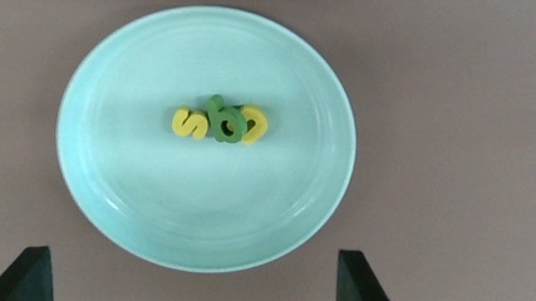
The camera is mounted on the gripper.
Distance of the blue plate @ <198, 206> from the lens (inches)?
14.3

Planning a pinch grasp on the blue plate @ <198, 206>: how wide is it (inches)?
7.8

